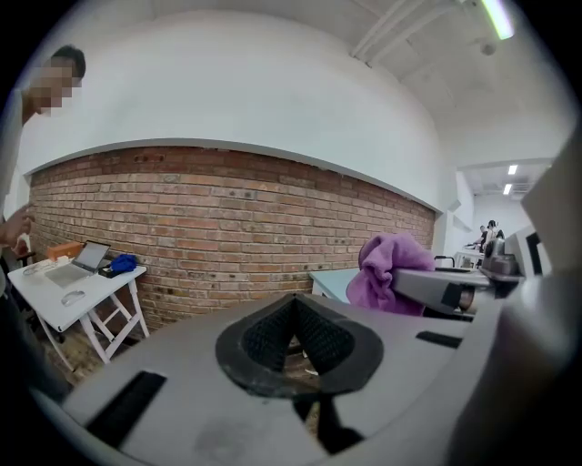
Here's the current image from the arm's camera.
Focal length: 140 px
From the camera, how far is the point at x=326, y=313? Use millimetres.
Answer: 75 mm.
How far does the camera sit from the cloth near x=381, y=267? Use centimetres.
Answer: 12.0 cm.
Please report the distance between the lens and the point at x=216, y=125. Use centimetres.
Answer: 48.6 cm.
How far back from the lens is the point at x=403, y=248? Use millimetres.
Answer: 125 mm.
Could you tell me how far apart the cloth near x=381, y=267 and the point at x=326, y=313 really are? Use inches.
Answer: 3.2 in.
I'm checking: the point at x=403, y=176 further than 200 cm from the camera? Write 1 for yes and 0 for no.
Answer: 0
